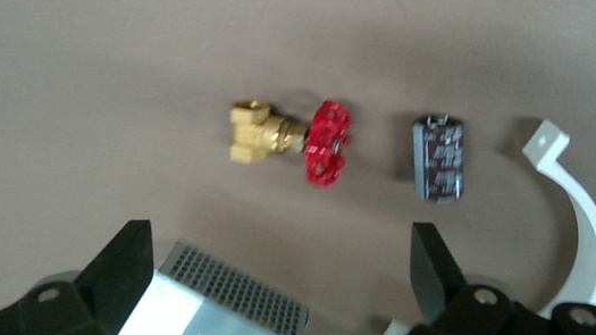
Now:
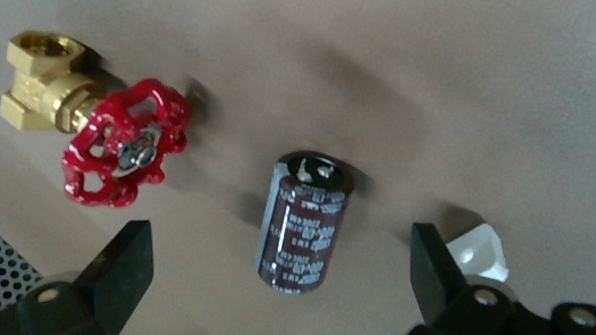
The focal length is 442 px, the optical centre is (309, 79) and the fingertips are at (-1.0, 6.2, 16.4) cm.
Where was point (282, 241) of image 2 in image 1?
[435, 168]
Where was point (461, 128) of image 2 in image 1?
[509, 70]
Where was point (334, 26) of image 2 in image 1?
[417, 38]
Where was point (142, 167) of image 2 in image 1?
[336, 155]
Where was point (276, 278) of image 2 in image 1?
[438, 194]
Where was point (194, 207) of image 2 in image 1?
[361, 183]
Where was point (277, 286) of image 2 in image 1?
[441, 199]
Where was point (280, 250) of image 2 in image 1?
[436, 173]
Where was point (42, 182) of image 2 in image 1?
[250, 207]
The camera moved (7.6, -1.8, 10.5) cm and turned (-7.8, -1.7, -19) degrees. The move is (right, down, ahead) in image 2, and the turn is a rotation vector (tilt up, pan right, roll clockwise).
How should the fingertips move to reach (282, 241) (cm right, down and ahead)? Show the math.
Match in image 1: (435, 168)
Lens distortion: small
Corrected for the turn = (435, 168) rotated by (7.8, 1.7, 19) degrees = (420, 146)
Disparity in x = 420 - 282 = 138 px
Pixels from centre = 420 - 309 = 111 px
Depth = (focal length * move right - pixels from centre * move ahead) / disparity = (442 * 7.6 - 111 * 10.5) / 138 = (3359.2 - 1165.5) / 138 = 2193.7 / 138 = 15.9 cm
Right of the camera = (x - centre x) * depth / focal length = (282 - 309) * 15.9 / 442 = -1.0 cm
Down from the camera = (y - centre y) * depth / focal length = (241 - 79) * 15.9 / 442 = 5.8 cm
From the fingertips = (right, down, depth) - fingertips = (-1.0, 5.8, 15.9) - (-1.0, 6.2, 16.4) = (0.0, -0.4, -0.5) cm
If I closed now, would that point be between the fingertips? yes
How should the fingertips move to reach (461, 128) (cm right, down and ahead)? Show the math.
Match in image 1: (509, 70)
Lens distortion: small
Corrected for the turn = (509, 70) rotated by (7.8, 1.7, 19) degrees = (527, 79)
Disparity in x = 527 - 461 = 66 px
Pixels from centre = 527 - 309 = 218 px
Depth = (focal length * move right - pixels from centre * move ahead) / disparity = (442 * 7.6 - 218 * 10.5) / 66 = (3359.2 - 2289) / 66 = 1070.2 / 66 = 16.2 cm
Right of the camera = (x - centre x) * depth / focal length = (461 - 309) * 16.2 / 442 = 5.6 cm
Down from the camera = (y - centre y) * depth / focal length = (128 - 79) * 16.2 / 442 = 1.8 cm
From the fingertips = (right, down, depth) - fingertips = (5.6, 1.8, 16.2) - (-1.0, 6.2, 16.4) = (6.6, -4.4, -0.2) cm
If I closed now, would that point be between the fingertips? no
